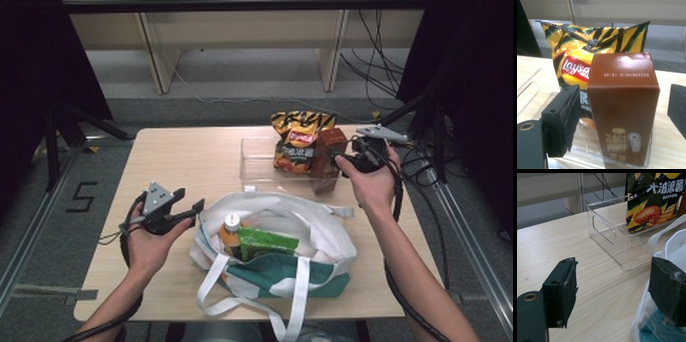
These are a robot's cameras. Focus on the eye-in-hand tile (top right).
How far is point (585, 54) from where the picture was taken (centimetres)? 19.7 cm.
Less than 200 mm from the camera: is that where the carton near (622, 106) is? Yep.
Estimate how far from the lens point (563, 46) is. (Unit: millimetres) 208 mm.
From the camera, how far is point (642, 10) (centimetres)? 134.4 cm.
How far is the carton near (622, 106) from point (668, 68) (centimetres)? 145.7 cm.
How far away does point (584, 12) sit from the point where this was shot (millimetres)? 1545 mm.
